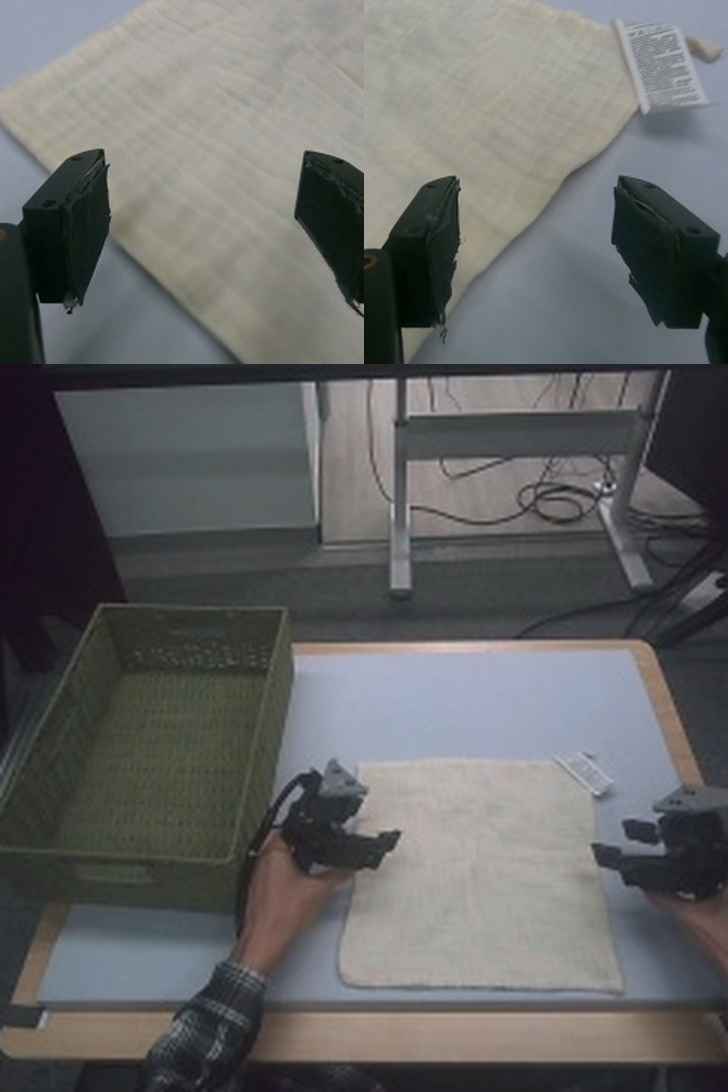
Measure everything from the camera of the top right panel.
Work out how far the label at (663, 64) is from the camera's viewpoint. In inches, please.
7.5in.

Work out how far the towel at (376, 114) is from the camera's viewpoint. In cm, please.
17.3cm.

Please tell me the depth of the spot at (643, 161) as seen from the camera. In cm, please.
15.8cm.

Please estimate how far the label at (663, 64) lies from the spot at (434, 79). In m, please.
0.130m.

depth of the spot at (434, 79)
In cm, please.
18.5cm.

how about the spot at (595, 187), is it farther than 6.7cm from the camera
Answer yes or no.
Yes.

